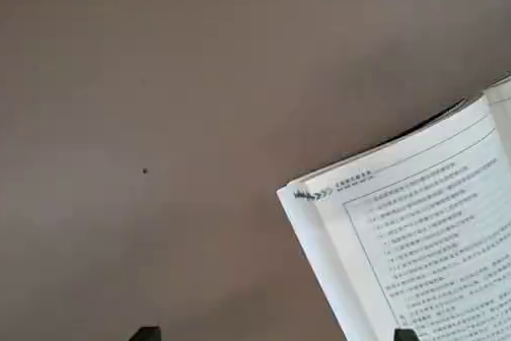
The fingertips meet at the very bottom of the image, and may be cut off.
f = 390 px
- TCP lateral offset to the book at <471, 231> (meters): right 0.123
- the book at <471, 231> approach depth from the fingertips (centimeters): 11.6
